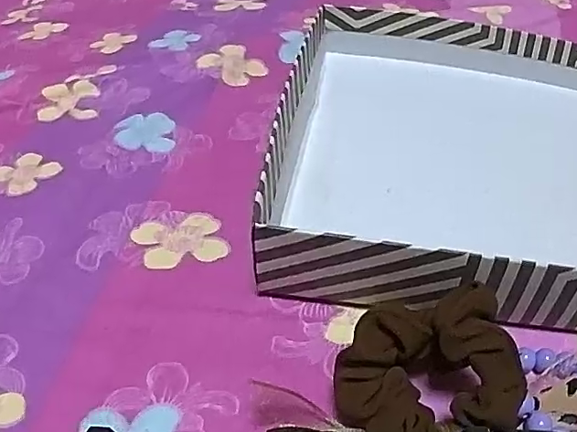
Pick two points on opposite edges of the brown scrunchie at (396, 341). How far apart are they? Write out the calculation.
Real size ≈ 5.9 cm
Edge pixels: (334, 380), (518, 355)
Apparent size = √((518 - 334)² + (380 - 355)²) = 186 px
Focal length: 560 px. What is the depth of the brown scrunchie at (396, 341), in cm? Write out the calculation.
Distance from the camera = focal length × real size / apparent size = 560 × 5.9 / 186 = 17.8 cm
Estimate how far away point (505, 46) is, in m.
0.337
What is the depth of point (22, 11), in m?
0.462
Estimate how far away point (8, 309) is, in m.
0.223
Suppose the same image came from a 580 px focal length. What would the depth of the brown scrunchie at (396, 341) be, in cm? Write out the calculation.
Distance from the camera = focal length × real size / apparent size = 580 × 5.9 / 186 = 18.4 cm
